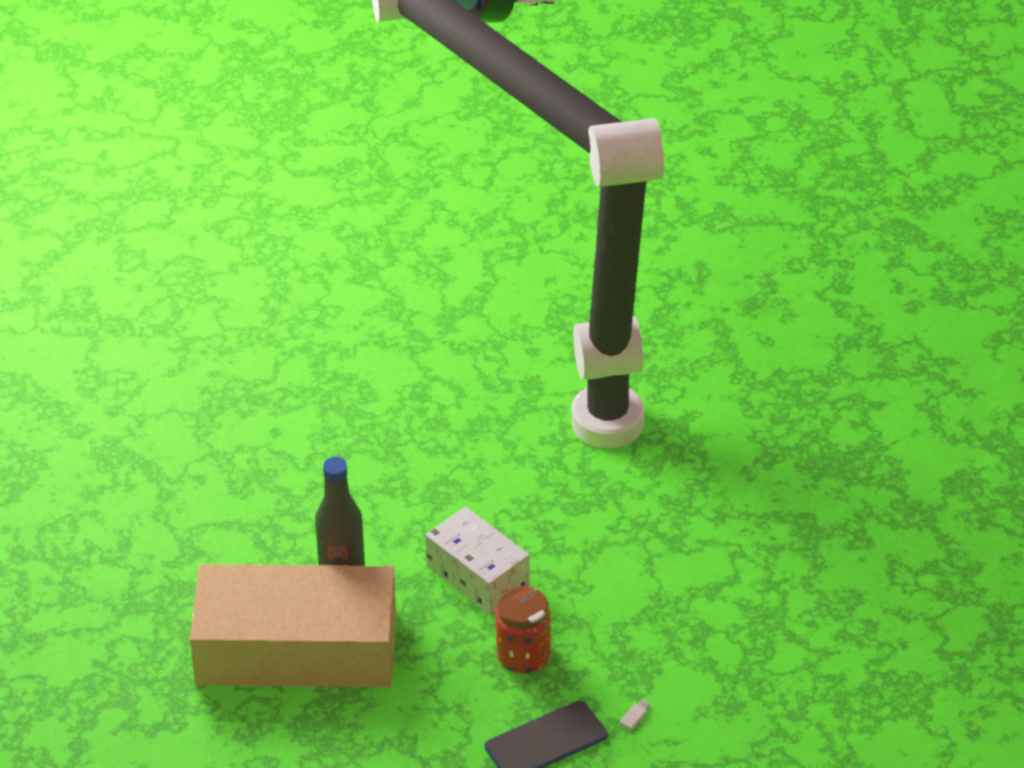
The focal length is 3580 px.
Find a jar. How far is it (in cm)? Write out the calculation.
Position in the image: (523, 630)
Endpoints: (523, 586), (523, 673)
Apparent size = 673 - 586 = 87 px
True size ≈ 11.1 cm
Depth = focal length × true size / apparent size = 3580 × 11.1 / 87 = 456.8 cm
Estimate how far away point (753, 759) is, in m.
4.369
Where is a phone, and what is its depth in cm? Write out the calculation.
Position in the image: (547, 738)
Endpoints: (495, 762), (597, 717)
Apparent size = √((597 - 495)² + (762 - 717)²) = 111 px
True size ≈ 14.3 cm
Depth = focal length × true size / apparent size = 3580 × 14.3 / 111 = 461.2 cm
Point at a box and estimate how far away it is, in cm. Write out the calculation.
Position in the image: (294, 625)
Endpoints: (192, 624), (394, 626)
Apparent size = √((394 - 192)² + (626 - 624)²) = 202 px
True size ≈ 25.0 cm
Depth = focal length × true size / apparent size = 3580 × 25.0 / 202 = 443.1 cm
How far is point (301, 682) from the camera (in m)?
4.457
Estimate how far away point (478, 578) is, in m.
4.517
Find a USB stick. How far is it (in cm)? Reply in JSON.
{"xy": [634, 715], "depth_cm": 441.3}
